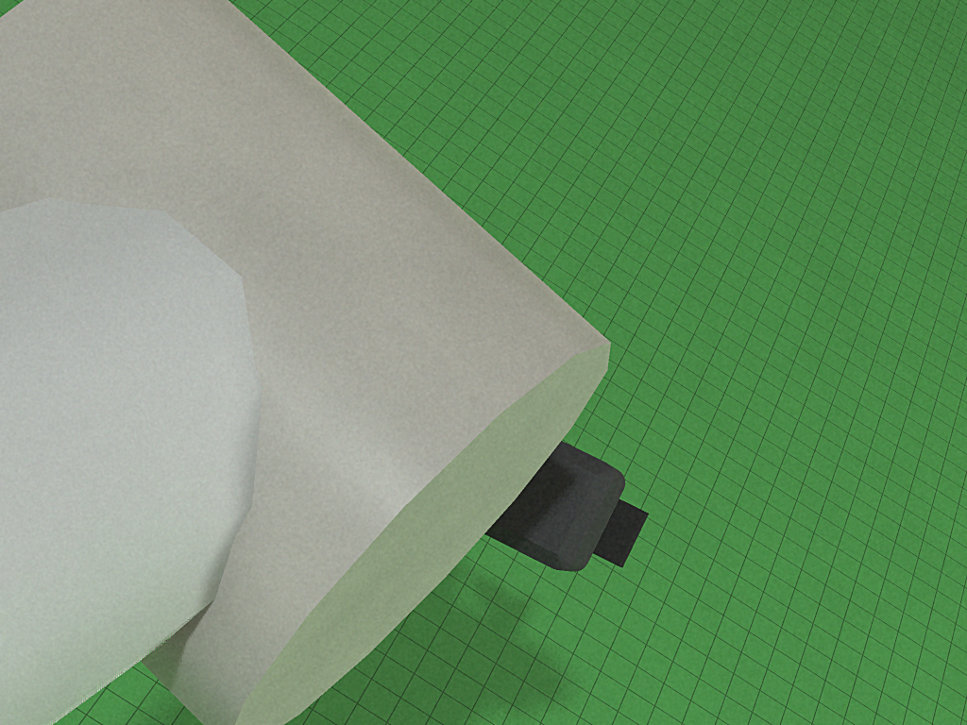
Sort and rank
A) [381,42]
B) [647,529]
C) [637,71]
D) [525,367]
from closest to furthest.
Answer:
[525,367] → [647,529] → [381,42] → [637,71]

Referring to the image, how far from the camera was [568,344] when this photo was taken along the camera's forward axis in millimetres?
284

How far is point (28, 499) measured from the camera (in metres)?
0.221

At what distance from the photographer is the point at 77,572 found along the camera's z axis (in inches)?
9.01

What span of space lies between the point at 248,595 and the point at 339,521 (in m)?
0.019

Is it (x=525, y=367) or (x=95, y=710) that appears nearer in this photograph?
(x=525, y=367)

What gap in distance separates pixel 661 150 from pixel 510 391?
1021 millimetres

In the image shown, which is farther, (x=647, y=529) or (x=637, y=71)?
(x=637, y=71)

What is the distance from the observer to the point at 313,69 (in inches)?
45.82

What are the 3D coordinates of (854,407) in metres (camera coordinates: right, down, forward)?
(0.247, 0.030, 1.170)

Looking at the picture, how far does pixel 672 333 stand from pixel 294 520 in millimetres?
893

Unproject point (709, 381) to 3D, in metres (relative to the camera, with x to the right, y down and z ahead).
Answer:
(0.145, 0.012, 1.125)

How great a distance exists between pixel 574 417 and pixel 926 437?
0.895 meters

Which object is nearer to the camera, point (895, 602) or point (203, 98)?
point (203, 98)

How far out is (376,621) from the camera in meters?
0.321

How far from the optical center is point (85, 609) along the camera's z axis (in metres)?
0.230

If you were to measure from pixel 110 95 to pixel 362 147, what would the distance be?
4.3 cm

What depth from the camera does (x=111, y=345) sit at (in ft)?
0.797

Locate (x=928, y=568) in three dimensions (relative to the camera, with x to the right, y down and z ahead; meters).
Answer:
(0.278, 0.129, 1.096)

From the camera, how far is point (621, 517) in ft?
1.478

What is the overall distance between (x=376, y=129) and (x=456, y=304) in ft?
2.908

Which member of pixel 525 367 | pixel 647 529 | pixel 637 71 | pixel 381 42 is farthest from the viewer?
pixel 637 71

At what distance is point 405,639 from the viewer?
0.892 metres
